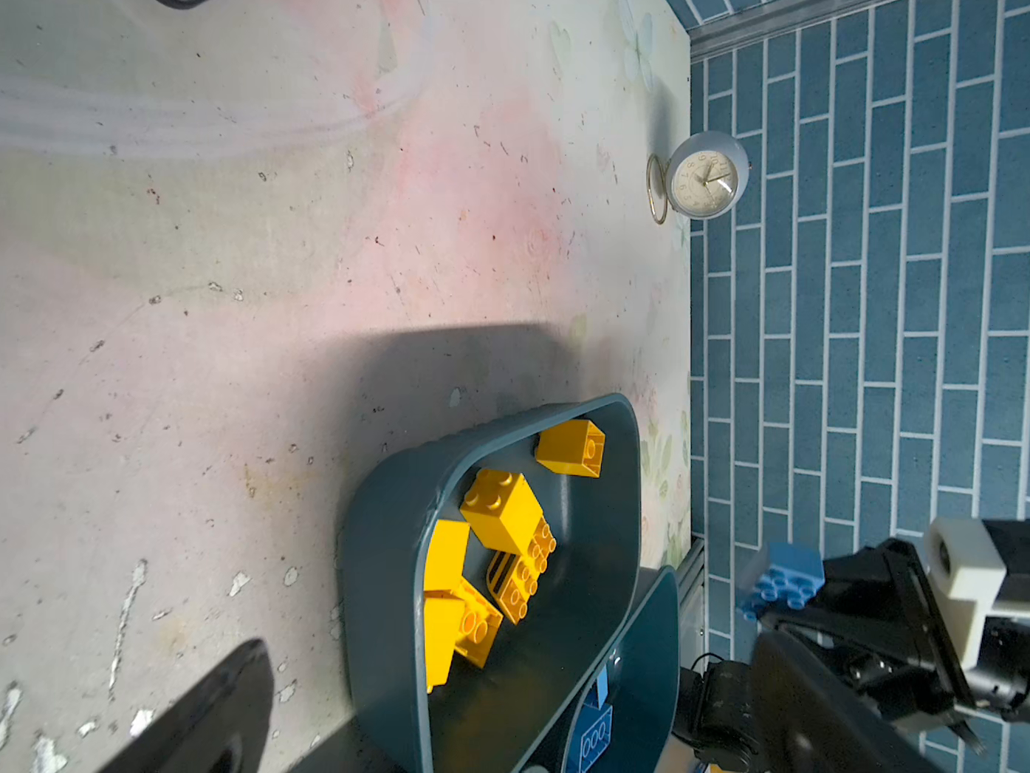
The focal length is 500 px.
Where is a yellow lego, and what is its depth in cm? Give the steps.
Pixel: (569, 445)
Edge pixels: (538, 443), (602, 449)
Size in pixels = √((602 - 538)² + (449 - 443)²) = 64 px
Physical size ≈ 4.8 cm
Depth = focal length · physical size / size in pixels = 500 · 4.8 / 64 = 37.5 cm
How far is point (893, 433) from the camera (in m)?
0.683
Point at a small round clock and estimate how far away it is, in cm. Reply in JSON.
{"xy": [702, 179], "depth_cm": 57.5}
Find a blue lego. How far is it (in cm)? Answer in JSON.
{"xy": [781, 574], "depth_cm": 32.3}
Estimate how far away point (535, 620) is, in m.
0.364
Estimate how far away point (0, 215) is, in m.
0.143
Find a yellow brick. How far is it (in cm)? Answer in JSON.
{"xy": [456, 534], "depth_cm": 26.0}
